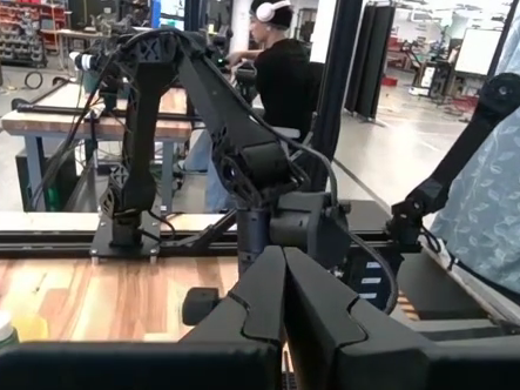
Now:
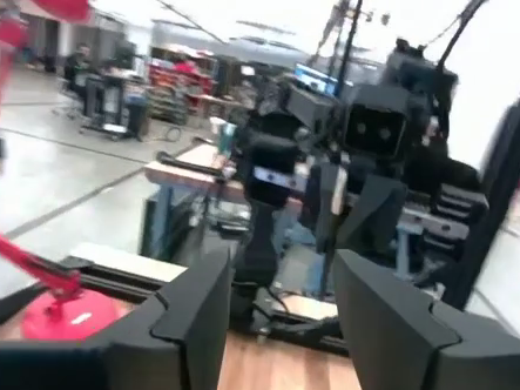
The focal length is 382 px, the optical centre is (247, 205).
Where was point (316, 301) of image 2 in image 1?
[202, 215]
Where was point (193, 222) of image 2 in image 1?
[78, 171]
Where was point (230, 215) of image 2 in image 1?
[118, 157]
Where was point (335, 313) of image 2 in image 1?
[217, 220]
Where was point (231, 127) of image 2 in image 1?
[87, 58]
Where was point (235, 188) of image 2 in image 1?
[109, 125]
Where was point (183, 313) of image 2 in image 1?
on the gripper
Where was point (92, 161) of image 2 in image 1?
out of view
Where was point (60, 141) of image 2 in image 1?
out of view
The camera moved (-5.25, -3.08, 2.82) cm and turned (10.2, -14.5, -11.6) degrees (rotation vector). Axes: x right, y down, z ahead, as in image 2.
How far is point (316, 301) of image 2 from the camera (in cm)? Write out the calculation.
Match in image 1: (202, 215)
Lens distortion: small
Corrected for the turn = (202, 215) rotated by (-10.2, 14.5, 11.6) degrees = (291, 284)
Disparity in x = 291 - 316 = -25 px
Pixels from centre = 291 - 247 = 44 px
Depth = (focal length * move right - pixels from centre * move ahead) / disparity = (382 * (-5.25) - 44 * 2.82) / (-25) = (-2005.5 - 124.08) / (-25) = -2129.58 / (-25) = 85.2 cm
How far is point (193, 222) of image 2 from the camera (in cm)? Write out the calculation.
Match in image 1: (78, 171)
Lens distortion: small
Corrected for the turn = (78, 171) rotated by (-10.2, 14.5, 11.6) degrees = (187, 218)
Disparity in x = 187 - 193 = -6 px, too small to triangulate
Estimated depth: about 282.7 cm
